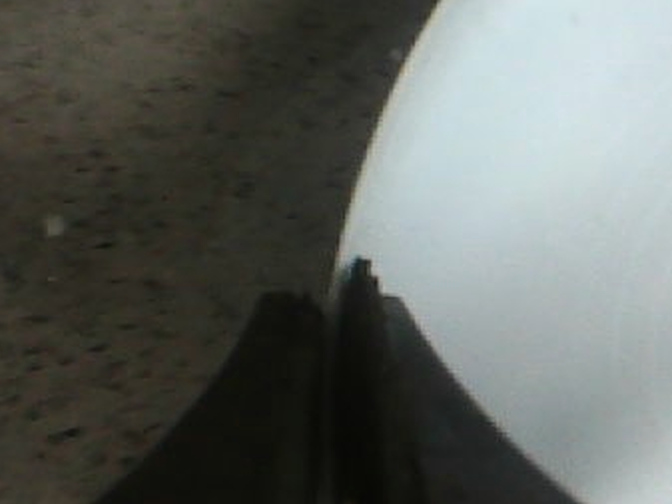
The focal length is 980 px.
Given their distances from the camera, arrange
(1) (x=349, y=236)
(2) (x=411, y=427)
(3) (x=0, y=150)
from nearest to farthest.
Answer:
(2) (x=411, y=427)
(1) (x=349, y=236)
(3) (x=0, y=150)

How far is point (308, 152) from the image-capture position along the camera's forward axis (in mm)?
200

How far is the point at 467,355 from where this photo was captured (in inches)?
6.16

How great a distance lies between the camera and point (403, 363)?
10.3 cm

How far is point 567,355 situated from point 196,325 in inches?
2.87

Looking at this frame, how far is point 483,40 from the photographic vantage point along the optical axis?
14.6cm

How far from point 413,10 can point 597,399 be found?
0.089 metres

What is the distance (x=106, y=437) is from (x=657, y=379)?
0.101 meters

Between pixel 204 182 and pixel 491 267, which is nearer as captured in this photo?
pixel 491 267

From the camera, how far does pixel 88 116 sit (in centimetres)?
19.1

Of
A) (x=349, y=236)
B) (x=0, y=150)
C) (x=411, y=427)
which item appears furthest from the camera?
(x=0, y=150)

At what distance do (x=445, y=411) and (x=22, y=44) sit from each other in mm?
131

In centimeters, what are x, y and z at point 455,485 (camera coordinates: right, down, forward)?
(0.9, 1.8, 8.0)

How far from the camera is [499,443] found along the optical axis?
0.288ft

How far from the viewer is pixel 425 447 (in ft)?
0.281

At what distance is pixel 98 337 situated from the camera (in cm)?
19.1

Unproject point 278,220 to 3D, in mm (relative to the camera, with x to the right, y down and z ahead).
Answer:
(-12, -6, 199)

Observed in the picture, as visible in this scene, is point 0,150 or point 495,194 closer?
point 495,194

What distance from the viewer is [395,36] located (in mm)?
205

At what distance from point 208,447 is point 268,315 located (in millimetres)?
33

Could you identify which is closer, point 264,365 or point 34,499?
point 264,365

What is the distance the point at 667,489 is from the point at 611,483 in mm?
12

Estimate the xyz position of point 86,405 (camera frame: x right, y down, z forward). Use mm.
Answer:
(-47, 29, 191)
